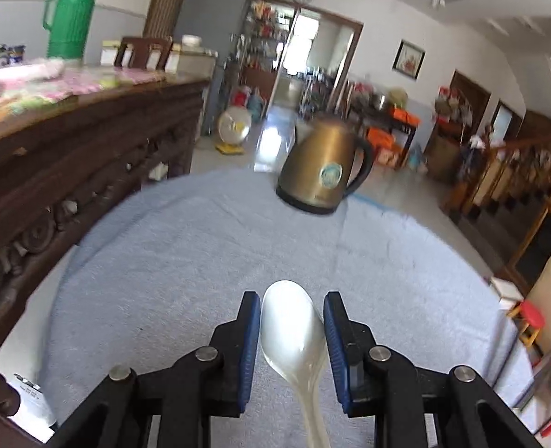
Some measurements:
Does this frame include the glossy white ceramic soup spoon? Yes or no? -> yes
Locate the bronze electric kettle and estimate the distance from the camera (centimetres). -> 324,166, 59.2 cm
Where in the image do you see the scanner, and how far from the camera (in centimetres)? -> I can't find the scanner in this picture.
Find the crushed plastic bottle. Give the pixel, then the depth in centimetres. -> I can't see the crushed plastic bottle here.
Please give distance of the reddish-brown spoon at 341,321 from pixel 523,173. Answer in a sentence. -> I don't see any reddish-brown spoon in this image.
